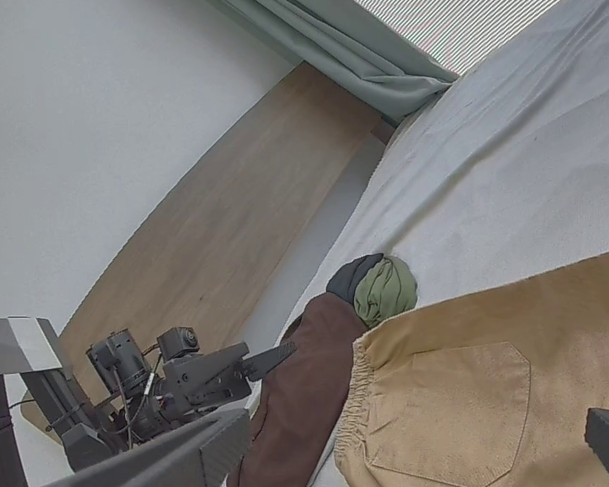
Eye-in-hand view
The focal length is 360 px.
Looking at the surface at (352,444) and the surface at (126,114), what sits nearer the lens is the surface at (352,444).
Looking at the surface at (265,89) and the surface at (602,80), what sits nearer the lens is the surface at (602,80).
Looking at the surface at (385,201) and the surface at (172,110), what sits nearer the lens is the surface at (385,201).
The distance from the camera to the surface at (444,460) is 25 centimeters.
